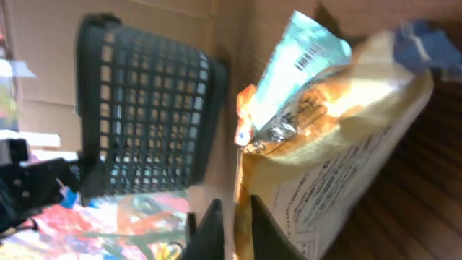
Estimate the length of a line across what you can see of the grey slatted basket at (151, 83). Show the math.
Real size ~ 27.6 cm
Edges: (76, 106), (219, 106)
Apparent size = 219 - 76 = 143 px
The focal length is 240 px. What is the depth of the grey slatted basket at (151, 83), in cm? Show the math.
Depth = focal length * real size / apparent size = 240 * 27.6 / 143 = 46.3 cm
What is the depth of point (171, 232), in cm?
120.9
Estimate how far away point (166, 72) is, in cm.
45.7
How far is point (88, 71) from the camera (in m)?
0.406
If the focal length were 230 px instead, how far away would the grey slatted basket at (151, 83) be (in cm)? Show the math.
Depth = focal length * real size / apparent size = 230 * 27.6 / 143 = 44.4 cm
